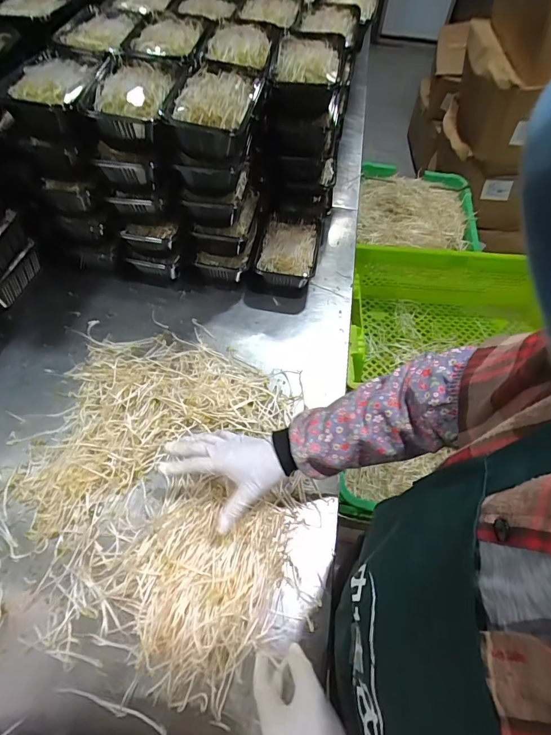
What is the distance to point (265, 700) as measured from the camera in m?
0.40

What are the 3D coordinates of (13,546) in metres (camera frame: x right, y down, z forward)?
(-0.360, 0.246, 0.546)

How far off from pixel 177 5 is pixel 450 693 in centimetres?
109.3

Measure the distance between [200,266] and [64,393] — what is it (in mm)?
339

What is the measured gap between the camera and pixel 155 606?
0.50 meters

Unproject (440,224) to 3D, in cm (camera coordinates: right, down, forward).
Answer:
(56.3, -48.8, 135.1)

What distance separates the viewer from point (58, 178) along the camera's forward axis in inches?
26.45

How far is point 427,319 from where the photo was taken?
1.12m

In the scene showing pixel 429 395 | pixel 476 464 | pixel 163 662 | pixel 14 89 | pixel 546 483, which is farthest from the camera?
pixel 14 89

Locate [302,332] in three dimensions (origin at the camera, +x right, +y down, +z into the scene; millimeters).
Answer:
(52, -67, 769)

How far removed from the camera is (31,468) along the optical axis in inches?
23.69

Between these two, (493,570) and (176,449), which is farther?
(176,449)

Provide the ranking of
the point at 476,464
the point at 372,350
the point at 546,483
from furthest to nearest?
1. the point at 372,350
2. the point at 476,464
3. the point at 546,483

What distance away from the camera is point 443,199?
4.649ft

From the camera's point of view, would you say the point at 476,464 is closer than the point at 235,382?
Yes

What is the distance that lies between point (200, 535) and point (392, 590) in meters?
0.31

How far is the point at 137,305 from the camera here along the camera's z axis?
0.78 metres

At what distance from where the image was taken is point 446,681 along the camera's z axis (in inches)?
9.40

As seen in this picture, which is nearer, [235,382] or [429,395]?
[429,395]

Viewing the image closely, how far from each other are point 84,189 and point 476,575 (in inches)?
29.82

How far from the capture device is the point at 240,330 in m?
0.76

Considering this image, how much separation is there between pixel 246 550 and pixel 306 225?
63.2 cm

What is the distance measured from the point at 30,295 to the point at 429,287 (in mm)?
973
